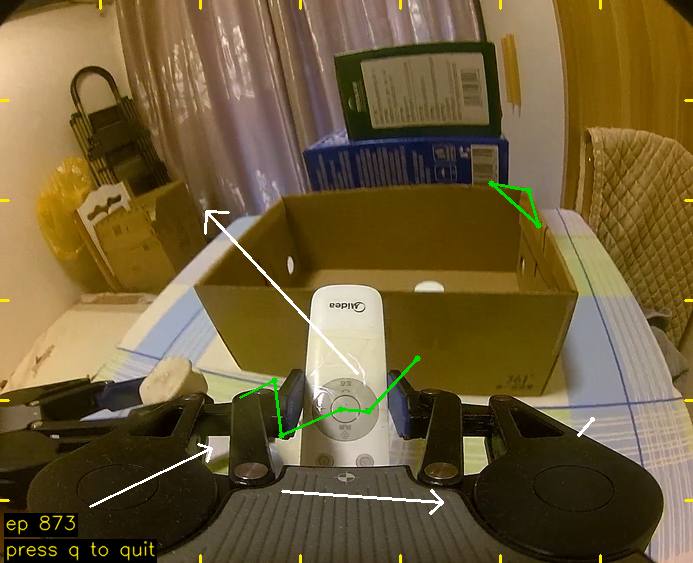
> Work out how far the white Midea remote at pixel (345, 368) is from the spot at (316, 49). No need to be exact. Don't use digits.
one hundred forty-five centimetres
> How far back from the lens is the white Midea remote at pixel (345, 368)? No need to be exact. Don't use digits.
fourteen centimetres
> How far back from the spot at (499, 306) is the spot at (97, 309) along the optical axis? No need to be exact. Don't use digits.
ninety-six centimetres
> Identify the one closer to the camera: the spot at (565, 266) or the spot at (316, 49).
the spot at (565, 266)
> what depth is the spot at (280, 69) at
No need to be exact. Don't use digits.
one hundred seventeen centimetres
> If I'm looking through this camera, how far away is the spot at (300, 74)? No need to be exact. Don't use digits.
one hundred fifteen centimetres
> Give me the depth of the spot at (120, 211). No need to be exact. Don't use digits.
one hundred fourteen centimetres
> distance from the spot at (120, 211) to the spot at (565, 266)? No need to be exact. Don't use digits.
one hundred fifty-three centimetres
